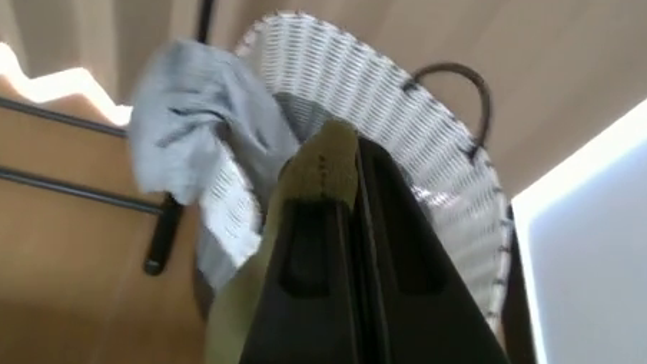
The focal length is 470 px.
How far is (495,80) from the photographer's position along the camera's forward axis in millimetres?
888

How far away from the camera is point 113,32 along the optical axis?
0.895 meters

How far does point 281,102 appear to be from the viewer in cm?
79.3

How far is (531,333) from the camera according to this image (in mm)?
966

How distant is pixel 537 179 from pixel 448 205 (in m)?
0.499

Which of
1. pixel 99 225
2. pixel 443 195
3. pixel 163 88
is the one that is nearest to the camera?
pixel 163 88

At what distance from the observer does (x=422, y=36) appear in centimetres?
84.4

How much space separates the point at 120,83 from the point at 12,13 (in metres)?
0.226

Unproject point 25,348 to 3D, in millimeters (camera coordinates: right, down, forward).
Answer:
(-463, 259, 715)

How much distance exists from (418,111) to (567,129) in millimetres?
429

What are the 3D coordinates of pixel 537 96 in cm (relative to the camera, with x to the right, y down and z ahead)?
(40.5, -16.1, 89.5)

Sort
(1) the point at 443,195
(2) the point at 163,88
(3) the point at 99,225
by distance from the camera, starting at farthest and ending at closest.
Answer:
(3) the point at 99,225
(1) the point at 443,195
(2) the point at 163,88

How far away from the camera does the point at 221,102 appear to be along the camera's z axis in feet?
1.541

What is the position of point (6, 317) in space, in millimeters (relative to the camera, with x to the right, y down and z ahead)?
(-499, 213, 724)

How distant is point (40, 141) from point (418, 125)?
69.7cm

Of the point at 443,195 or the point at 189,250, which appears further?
the point at 189,250

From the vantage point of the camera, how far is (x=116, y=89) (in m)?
0.966

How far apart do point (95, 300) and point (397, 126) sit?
22.51 inches

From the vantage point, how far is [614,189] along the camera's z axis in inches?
33.97

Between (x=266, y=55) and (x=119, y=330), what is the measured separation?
1.675 ft

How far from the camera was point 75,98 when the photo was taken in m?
0.930

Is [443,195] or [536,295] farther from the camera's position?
[536,295]

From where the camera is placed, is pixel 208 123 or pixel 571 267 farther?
pixel 571 267
